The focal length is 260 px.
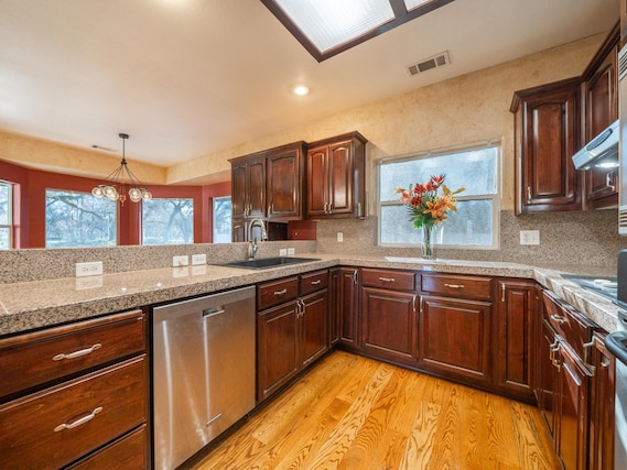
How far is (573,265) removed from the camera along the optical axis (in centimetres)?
206

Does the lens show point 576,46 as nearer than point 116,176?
Yes

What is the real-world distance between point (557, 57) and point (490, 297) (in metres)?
2.03

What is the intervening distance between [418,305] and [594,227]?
1409 millimetres

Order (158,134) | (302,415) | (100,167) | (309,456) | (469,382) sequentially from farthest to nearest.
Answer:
(100,167), (158,134), (469,382), (302,415), (309,456)

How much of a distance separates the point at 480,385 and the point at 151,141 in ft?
17.6

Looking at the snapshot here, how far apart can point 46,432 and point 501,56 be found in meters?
3.62

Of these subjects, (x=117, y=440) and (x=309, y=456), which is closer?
(x=117, y=440)

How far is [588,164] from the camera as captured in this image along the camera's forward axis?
48.2 inches

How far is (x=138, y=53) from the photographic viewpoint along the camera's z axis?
2.13 meters

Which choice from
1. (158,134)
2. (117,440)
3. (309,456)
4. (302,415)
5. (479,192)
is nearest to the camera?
(117,440)

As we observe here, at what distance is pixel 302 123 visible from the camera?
141 inches

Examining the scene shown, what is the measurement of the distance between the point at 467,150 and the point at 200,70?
265 cm

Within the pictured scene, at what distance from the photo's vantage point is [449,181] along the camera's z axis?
2681 mm

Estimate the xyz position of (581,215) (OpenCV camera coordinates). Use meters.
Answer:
(2.03, -0.15, 2.13)

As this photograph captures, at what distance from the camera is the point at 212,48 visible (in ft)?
6.87

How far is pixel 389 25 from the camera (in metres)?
1.88

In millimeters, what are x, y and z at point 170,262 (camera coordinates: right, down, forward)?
(-1036, 197, 1822)

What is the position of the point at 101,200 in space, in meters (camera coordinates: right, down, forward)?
(-4.64, -0.74, 5.45)

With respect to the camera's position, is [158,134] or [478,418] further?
[158,134]

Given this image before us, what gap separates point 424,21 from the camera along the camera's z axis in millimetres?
1884

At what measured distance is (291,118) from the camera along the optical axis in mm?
3427

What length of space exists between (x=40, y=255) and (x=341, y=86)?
8.94ft
